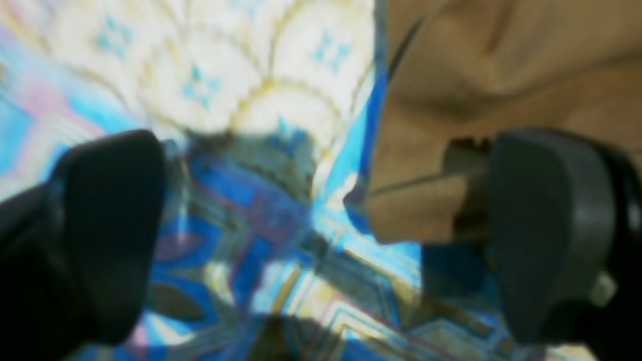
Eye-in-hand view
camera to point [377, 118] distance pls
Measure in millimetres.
149 millimetres

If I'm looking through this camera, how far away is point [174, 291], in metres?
0.155 metres

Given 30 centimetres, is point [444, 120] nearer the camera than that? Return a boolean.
true

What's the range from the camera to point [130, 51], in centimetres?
14.5 centimetres

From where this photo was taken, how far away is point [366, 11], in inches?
5.9 inches

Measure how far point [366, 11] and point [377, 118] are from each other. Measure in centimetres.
3.1 centimetres

